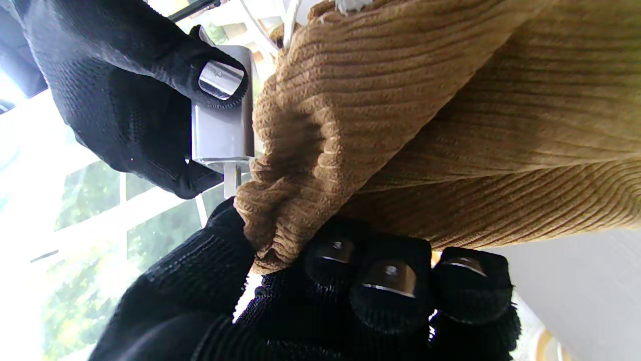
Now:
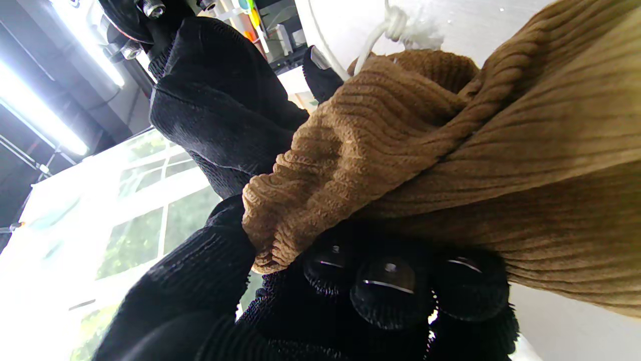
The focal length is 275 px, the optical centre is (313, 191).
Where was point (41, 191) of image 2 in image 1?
out of view
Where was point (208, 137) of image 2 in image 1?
moved
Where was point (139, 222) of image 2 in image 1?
[94, 169]
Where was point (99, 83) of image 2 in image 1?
hidden
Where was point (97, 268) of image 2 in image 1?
[55, 220]
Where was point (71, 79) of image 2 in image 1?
out of view
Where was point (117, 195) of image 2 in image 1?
[65, 142]
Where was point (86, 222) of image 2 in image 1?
[33, 172]
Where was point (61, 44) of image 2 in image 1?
out of view
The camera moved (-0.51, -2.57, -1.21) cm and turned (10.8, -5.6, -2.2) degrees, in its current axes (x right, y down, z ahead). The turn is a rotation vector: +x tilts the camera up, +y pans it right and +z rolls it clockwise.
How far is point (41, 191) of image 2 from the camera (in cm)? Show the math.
Same point in image 1: out of view, so can't triangulate
Depth by eye ≈ 105.4 cm
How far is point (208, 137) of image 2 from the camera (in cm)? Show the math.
Same point in image 1: it moved, so can't triangulate
Depth by eye ≈ 10.4 cm
